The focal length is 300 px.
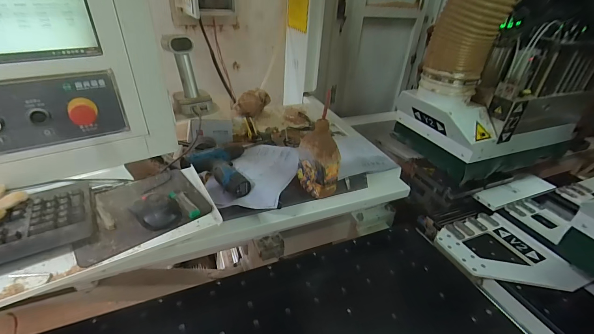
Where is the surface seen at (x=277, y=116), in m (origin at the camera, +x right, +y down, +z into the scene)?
(-0.077, -0.197, 1.180)

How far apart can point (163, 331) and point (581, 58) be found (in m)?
1.335

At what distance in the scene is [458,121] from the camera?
2.755 feet

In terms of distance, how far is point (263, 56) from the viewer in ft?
8.486

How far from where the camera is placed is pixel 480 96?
2.915 ft

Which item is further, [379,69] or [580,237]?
[379,69]

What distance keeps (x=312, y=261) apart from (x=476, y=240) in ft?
1.549

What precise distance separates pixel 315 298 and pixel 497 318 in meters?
0.401

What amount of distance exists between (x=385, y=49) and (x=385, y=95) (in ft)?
0.939

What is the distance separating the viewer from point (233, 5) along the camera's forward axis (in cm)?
220.8

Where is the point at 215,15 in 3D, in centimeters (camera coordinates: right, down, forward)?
(-59.6, -111.3, 220.5)

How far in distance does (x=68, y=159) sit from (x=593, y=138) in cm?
151.9

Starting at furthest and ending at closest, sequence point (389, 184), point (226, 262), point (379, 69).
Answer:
1. point (379, 69)
2. point (226, 262)
3. point (389, 184)

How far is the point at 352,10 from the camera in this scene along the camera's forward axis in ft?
4.869

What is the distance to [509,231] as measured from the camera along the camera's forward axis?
0.870m

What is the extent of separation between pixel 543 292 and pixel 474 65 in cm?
60.6

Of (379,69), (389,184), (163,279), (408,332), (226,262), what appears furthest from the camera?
(379,69)

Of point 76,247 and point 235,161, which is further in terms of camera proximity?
point 235,161

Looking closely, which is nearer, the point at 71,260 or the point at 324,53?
the point at 71,260

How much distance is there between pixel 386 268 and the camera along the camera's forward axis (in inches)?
30.09

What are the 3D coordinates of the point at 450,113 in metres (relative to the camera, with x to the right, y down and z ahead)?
(0.422, -0.148, 0.830)

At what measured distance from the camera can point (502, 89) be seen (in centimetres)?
84.3

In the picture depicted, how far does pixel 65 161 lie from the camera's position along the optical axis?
2.136ft
